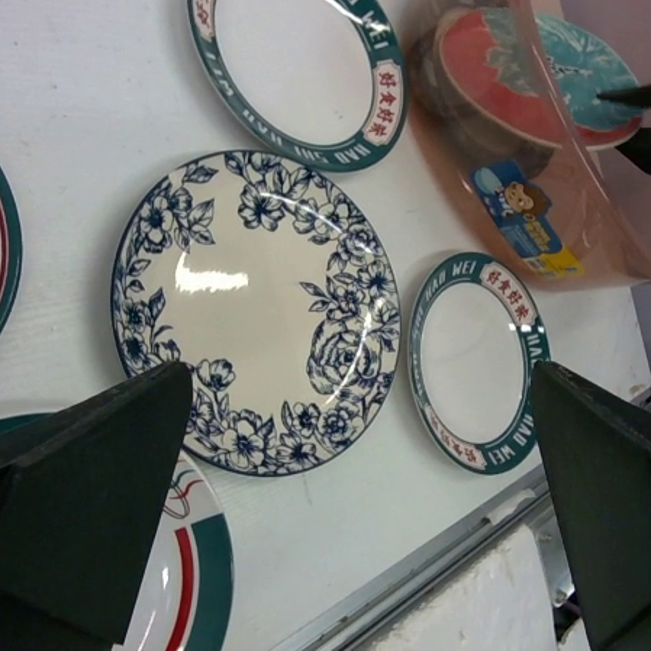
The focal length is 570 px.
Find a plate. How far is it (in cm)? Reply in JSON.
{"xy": [253, 274], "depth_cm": 38.7}
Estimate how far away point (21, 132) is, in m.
0.308
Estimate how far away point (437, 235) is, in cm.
52.3
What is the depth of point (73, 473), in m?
0.093
